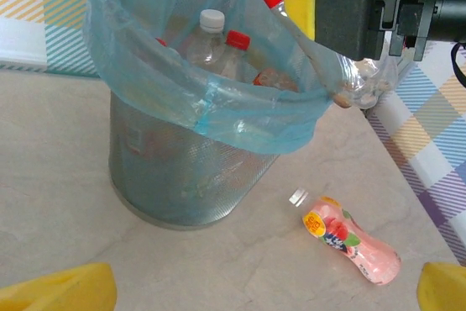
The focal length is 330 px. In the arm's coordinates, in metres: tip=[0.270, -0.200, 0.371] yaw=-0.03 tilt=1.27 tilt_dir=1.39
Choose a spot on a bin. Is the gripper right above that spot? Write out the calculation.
Bin: pixel (180, 167)
Where the gripper would land: below the picture
Error right in the picture ≈ -0.010 m
Error up in the picture ≈ 0.202 m
Picture right, in the arm's axes = (cos(yaw), sin(yaw)) = (cos(-0.03), sin(-0.03)) = (1.000, -0.030)
Picture up, in the arm's axes = (-sin(yaw), cos(yaw)) = (0.030, 1.000)
Move = error right × picture right + error up × picture up = -0.010 × (1.000, -0.030) + 0.202 × (0.030, 1.000) = (-0.004, 0.202) m
Goal = tip + move = (0.270, -0.200) + (-0.004, 0.202) = (0.266, 0.002) m
Length of the move = √((-0.004)² + 0.202²) = 0.202 m
Lined up (within 0.02 m)? 0.202 ≥ 0.02, so no
